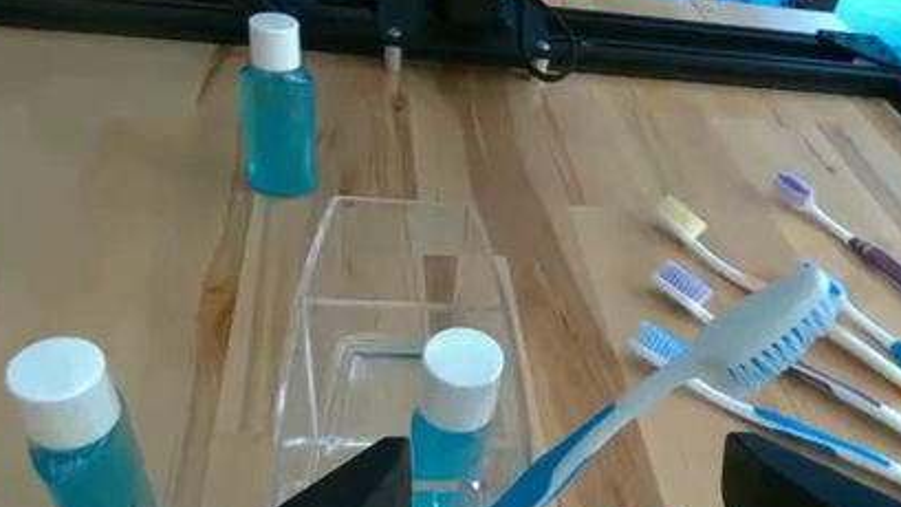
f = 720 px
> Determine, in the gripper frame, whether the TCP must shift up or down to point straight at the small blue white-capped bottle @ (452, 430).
down
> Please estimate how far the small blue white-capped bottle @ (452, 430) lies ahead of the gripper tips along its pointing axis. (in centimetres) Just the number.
8.3
